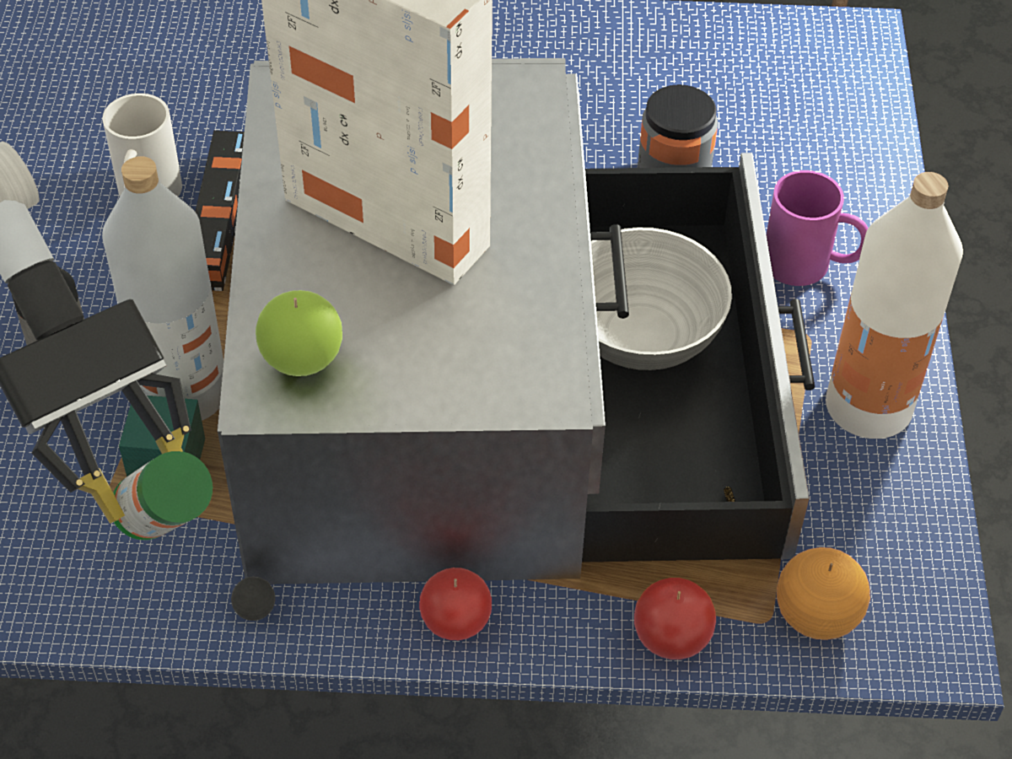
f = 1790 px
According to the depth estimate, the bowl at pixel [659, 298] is one hundred eighty-six centimetres from the camera.
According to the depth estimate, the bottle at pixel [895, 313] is one hundred sixty-three centimetres from the camera.
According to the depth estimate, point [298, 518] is one hundred fifty-eight centimetres from the camera.
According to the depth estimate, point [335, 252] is one hundred sixty-one centimetres from the camera.
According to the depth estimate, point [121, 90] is two hundred eight centimetres from the camera.
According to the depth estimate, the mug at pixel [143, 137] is one hundred eighty-eight centimetres from the camera.
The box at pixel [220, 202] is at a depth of one hundred ninety-one centimetres.
